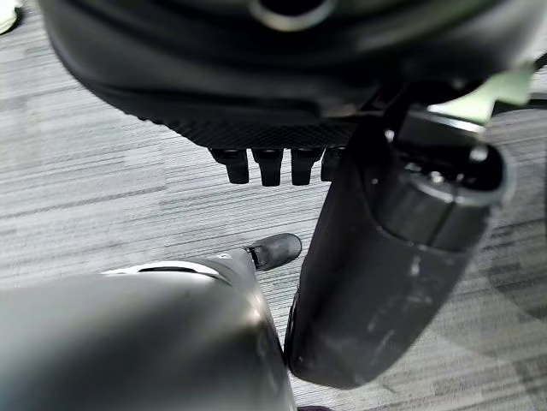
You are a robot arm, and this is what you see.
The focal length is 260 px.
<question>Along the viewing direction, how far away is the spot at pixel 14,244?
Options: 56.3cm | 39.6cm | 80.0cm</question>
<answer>56.3cm</answer>
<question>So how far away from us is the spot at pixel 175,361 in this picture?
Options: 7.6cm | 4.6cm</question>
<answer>7.6cm</answer>
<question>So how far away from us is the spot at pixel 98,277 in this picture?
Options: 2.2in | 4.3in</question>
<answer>4.3in</answer>
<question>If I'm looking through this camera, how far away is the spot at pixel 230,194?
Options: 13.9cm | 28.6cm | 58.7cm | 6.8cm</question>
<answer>58.7cm</answer>
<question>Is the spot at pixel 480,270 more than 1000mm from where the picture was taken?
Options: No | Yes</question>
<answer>No</answer>
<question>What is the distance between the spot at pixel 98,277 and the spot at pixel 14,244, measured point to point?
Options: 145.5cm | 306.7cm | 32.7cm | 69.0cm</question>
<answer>69.0cm</answer>
